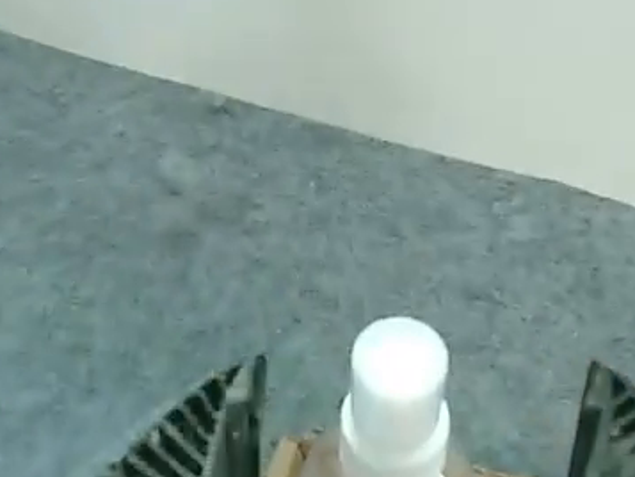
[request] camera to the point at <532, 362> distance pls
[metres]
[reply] Looks like 0.301 metres.
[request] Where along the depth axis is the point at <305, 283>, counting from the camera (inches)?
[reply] That's 12.8 inches.
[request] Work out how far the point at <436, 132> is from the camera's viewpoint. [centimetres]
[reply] Around 35.8 centimetres.
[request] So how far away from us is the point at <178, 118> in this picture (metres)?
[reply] Its depth is about 0.383 metres.
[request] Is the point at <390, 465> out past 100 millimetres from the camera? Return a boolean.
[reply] True
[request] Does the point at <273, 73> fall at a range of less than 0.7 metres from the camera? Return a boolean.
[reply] True
